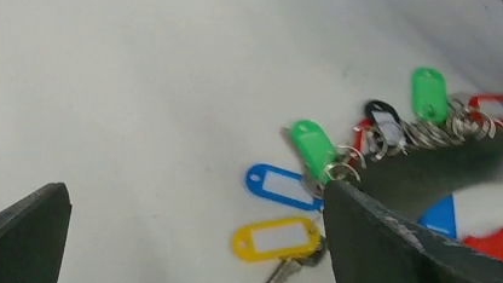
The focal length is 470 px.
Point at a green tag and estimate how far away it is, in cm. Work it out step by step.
Pixel: (429, 88)
Edge pixels: (413, 96), (447, 94)
Apparent size = √((447 - 413)² + (96 - 94)²) = 34 px
Actual size ≈ 2.2 cm
Depth = focal length · actual size / apparent size = 470 · 2.2 / 34 = 30.4 cm
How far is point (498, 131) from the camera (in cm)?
30.2
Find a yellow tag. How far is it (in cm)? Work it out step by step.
Pixel: (287, 237)
Edge pixels: (273, 221), (278, 258)
Apparent size = √((278 - 273)² + (258 - 221)²) = 37 px
Actual size ≈ 2.1 cm
Depth = focal length · actual size / apparent size = 470 · 2.1 / 37 = 26.7 cm
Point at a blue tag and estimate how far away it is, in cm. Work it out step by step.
Pixel: (279, 185)
Edge pixels: (245, 175), (311, 195)
Apparent size = √((311 - 245)² + (195 - 175)²) = 69 px
Actual size ≈ 4.1 cm
Depth = focal length · actual size / apparent size = 470 · 4.1 / 69 = 27.9 cm
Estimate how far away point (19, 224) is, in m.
0.107
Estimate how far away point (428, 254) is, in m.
0.087
